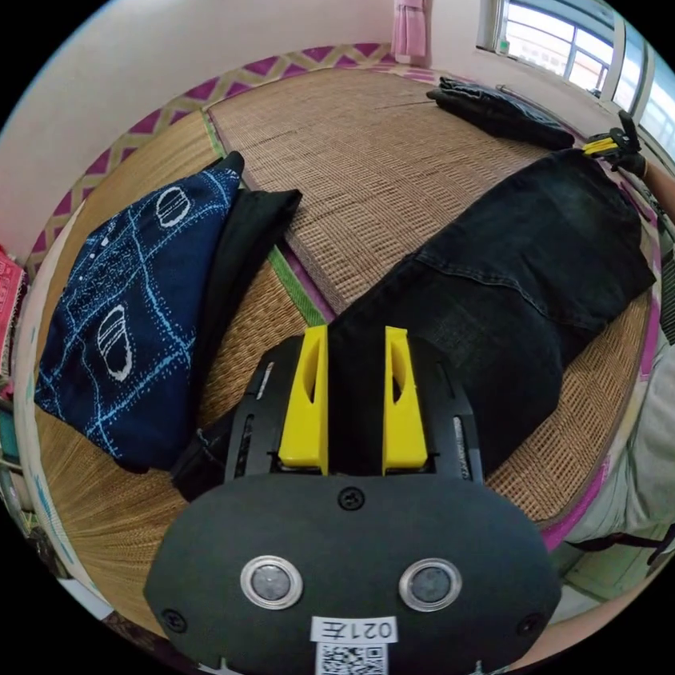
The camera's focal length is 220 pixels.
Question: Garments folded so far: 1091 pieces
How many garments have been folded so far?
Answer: 1091 pieces have been folded so far.

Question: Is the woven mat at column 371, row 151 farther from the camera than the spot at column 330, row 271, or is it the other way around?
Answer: The more distant is the woven mat at column 371, row 151.

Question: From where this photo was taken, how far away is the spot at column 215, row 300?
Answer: 19.7 cm.

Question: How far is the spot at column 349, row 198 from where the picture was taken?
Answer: About 27.1 cm from the camera.

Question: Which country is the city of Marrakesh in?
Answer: Marrakesh is in Morocco.

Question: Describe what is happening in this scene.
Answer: A gripper is held over a bed or platform covered with woven mats, where several pieces of clothing are laid out. A pair of dark trousers is stretched across the mat, with a patterned garment on the left and a folded pile near the window. A second gripper is at the far end of the trousers on the right.

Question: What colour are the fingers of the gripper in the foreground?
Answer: Bright yellow

